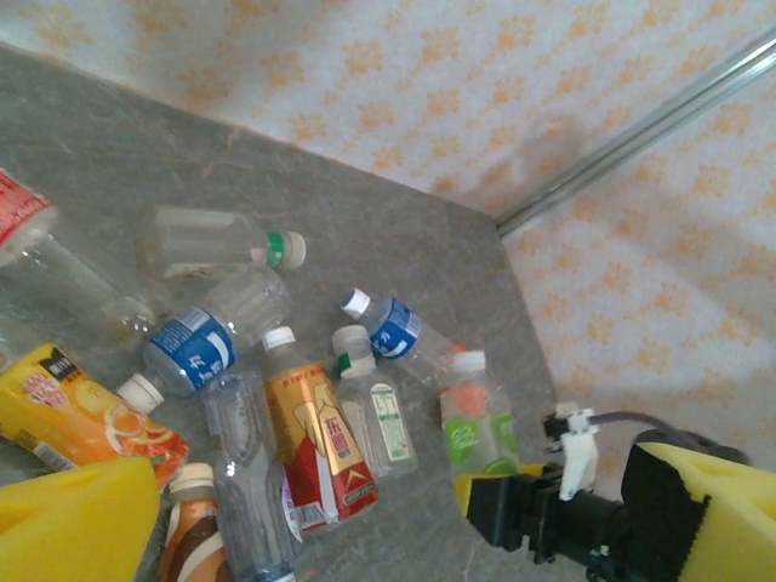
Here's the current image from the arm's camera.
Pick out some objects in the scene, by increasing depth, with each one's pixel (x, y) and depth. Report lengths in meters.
1. orange juice bottle: [50, 406]; 0.302 m
2. brown striped bottle: [194, 551]; 0.330 m
3. clear plastic bottle: [40, 250]; 0.350 m
4. clear plastic bottle: [257, 523]; 0.366 m
5. clear plastic bottle: [204, 340]; 0.384 m
6. clear plastic bottle: [331, 481]; 0.399 m
7. clear plastic bottle: [177, 241]; 0.420 m
8. bottle with green label: [477, 417]; 0.455 m
9. clear plastic bottle: [370, 403]; 0.473 m
10. clear plastic bottle: [395, 332]; 0.542 m

